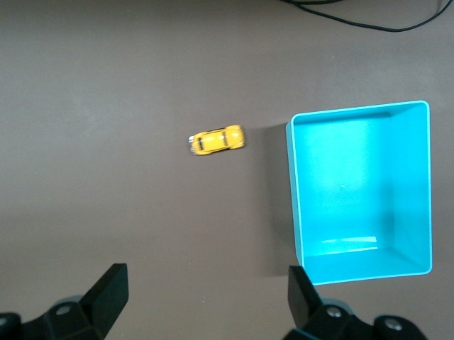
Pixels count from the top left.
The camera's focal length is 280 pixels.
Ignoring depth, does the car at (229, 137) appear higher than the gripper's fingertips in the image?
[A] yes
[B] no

[A]

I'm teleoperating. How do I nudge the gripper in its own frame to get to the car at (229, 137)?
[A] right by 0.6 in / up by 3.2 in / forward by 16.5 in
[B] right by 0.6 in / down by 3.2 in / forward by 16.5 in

[A]

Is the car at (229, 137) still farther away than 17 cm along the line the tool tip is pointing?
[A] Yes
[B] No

[A]

